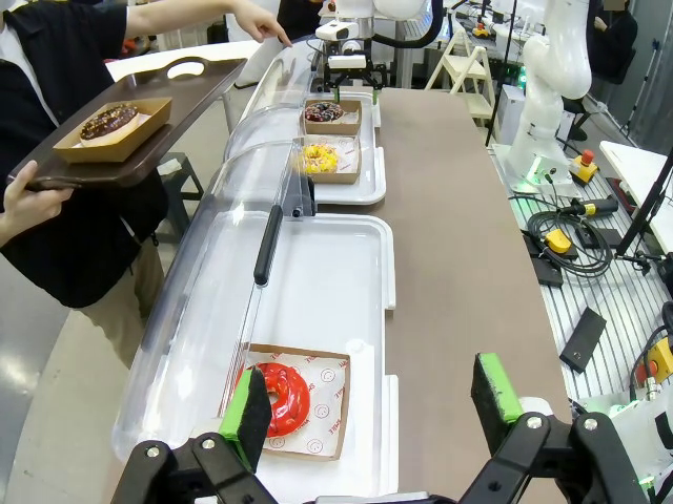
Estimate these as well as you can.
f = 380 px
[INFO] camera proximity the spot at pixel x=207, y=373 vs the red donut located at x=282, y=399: the spot at pixel x=207, y=373
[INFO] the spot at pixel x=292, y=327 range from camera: 0.509 m
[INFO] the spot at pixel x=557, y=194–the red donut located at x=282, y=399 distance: 0.910 m
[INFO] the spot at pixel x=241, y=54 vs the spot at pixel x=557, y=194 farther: the spot at pixel x=241, y=54
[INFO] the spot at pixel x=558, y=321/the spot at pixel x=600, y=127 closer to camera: the spot at pixel x=558, y=321
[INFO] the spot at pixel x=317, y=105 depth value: 0.858 m
